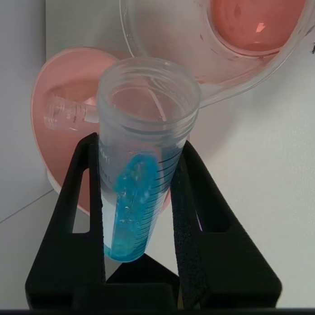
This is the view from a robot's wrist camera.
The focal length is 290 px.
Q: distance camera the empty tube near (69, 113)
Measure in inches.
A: 10.6 in
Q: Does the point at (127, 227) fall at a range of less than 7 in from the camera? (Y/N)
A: Y
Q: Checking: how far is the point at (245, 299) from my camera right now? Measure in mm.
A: 68 mm
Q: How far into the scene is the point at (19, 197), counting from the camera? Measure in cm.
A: 38.0 cm
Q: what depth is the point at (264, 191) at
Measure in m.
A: 0.262 m
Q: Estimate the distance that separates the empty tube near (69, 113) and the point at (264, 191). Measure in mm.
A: 186 mm
